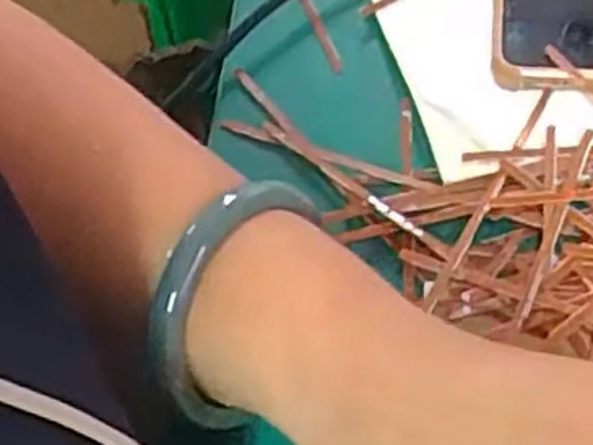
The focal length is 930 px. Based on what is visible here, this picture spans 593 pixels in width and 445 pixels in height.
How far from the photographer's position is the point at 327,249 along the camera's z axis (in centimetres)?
26.5

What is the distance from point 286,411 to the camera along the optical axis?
235 millimetres

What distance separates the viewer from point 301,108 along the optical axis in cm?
40.1

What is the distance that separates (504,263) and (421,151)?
6.9 cm

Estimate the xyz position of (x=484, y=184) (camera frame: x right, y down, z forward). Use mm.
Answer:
(70, -14, 344)

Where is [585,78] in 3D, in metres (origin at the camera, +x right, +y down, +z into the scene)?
(0.116, -0.057, 0.363)

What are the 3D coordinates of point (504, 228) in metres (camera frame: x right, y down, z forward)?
(0.078, 0.002, 0.344)

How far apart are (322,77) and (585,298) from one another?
0.517 ft

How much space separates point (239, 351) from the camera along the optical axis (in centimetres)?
24.4

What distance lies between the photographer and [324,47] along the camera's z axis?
0.412 meters

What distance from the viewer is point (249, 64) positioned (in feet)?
1.351

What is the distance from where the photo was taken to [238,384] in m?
0.253

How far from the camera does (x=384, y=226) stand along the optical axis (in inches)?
13.65

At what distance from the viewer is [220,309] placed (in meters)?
0.246
